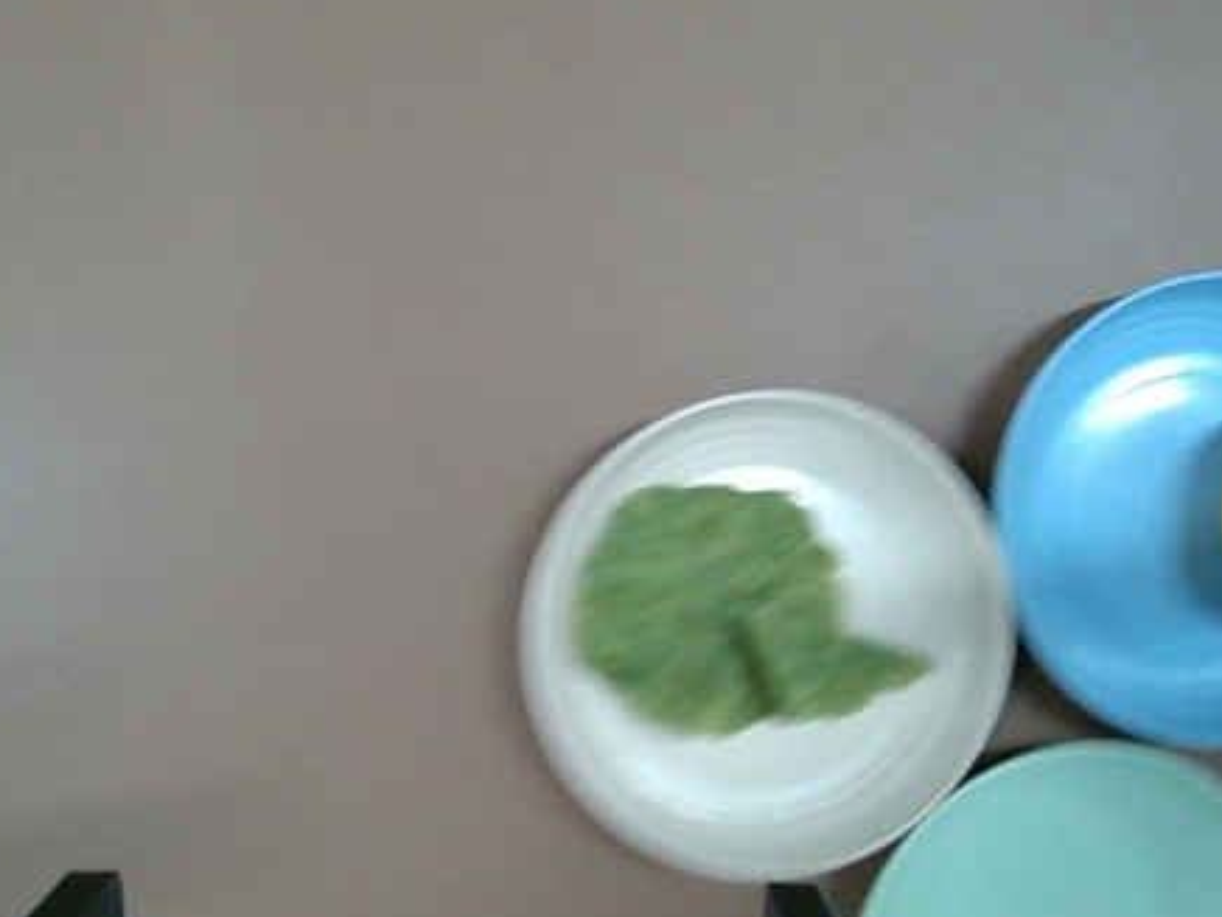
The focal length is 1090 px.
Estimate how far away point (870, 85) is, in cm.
45.7
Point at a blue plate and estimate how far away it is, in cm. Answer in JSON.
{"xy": [1125, 438], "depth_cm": 46.6}
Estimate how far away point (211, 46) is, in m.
0.441
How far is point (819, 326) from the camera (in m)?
0.460
